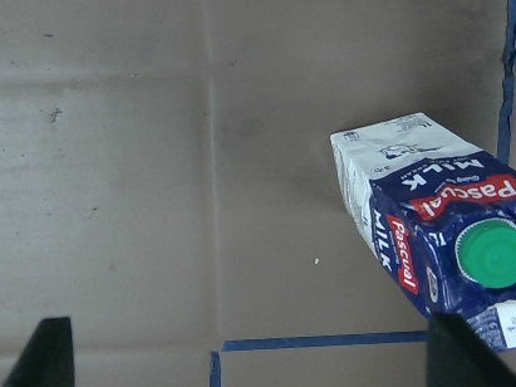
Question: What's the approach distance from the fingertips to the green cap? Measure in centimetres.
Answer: 11.6 cm

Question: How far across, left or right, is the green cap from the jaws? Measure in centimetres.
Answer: right: 12.6 cm

